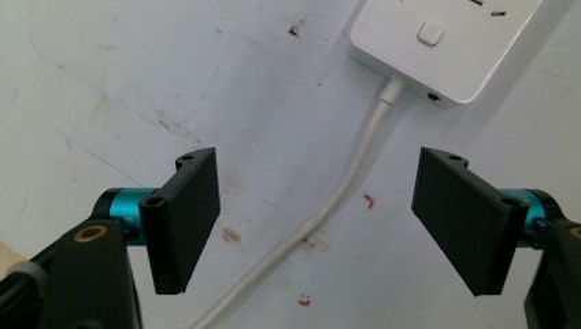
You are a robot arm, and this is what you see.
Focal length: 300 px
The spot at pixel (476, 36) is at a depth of 17.0 centimeters.
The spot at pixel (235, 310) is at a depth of 24.3 centimeters.
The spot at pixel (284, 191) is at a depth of 22.7 centimeters.
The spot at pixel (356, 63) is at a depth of 21.0 centimeters.
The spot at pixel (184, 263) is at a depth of 8.1 centimeters.
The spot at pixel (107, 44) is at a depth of 24.2 centimeters.
